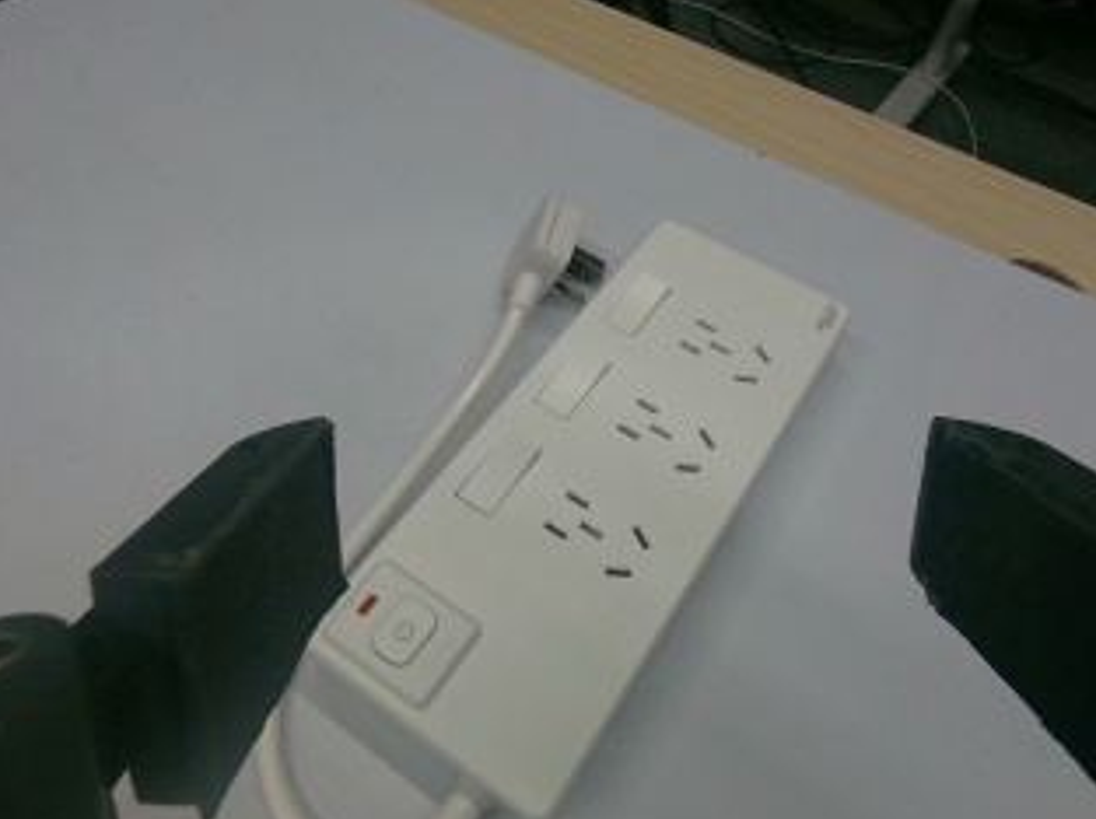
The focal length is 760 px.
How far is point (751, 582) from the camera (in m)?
0.254
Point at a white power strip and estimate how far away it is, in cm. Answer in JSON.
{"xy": [498, 621], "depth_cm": 22.0}
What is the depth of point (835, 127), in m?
0.425
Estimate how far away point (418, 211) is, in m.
0.347
